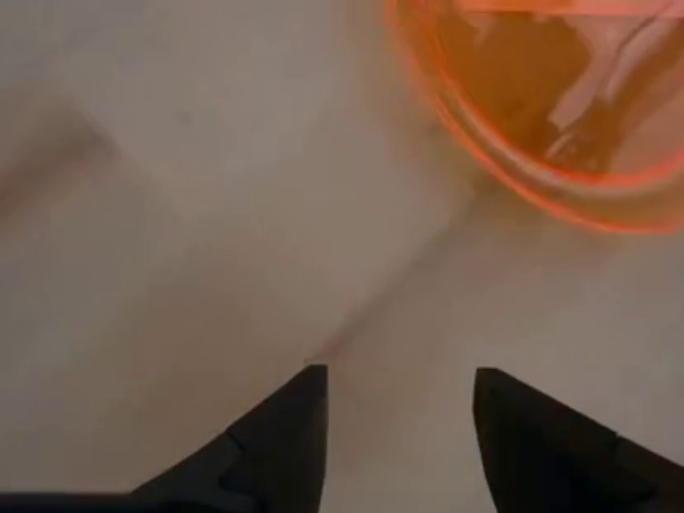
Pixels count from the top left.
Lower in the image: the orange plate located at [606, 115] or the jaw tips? the jaw tips
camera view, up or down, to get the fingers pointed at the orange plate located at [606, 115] up
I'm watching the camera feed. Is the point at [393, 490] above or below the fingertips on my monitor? below
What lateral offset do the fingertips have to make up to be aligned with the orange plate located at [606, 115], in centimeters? right 6.9
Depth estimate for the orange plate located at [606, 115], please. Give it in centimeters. 17.3
